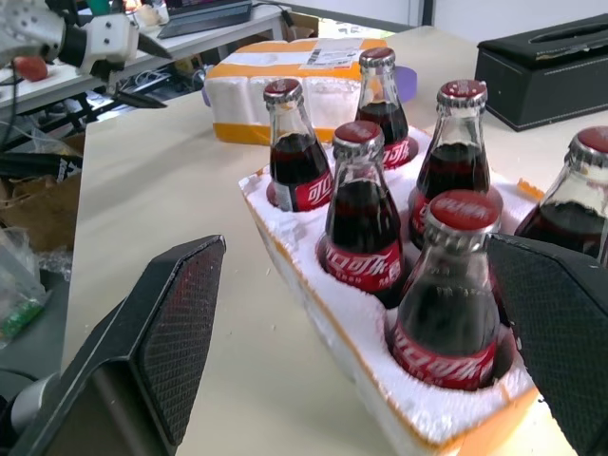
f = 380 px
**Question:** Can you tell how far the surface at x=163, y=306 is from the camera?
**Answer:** ~6.5 cm

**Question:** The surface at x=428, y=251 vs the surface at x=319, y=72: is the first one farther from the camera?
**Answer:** no

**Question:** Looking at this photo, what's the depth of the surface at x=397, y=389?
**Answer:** ~17.7 cm

